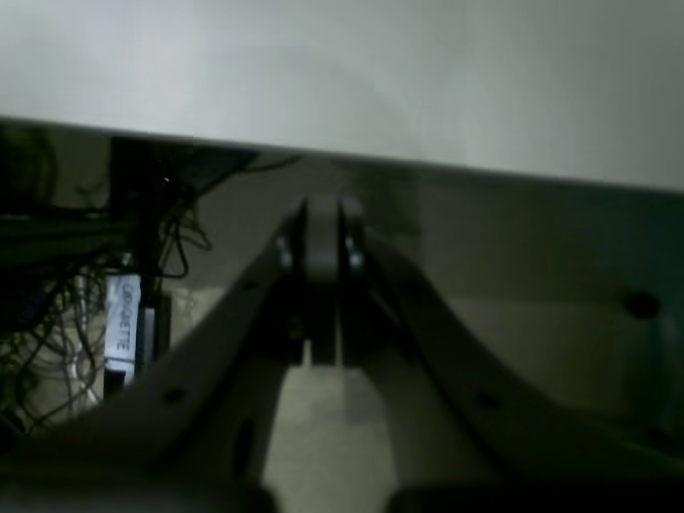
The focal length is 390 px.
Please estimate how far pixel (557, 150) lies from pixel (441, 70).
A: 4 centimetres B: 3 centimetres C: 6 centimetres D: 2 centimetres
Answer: C: 6 centimetres
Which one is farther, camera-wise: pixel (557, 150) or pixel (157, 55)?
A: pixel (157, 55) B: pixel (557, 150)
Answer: B: pixel (557, 150)
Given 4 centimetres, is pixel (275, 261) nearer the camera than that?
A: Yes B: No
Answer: B: No
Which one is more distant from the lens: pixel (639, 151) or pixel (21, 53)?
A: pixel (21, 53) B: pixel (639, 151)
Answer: B: pixel (639, 151)
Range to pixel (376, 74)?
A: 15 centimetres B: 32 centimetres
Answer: A: 15 centimetres
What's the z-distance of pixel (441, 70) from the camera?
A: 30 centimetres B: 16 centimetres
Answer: B: 16 centimetres
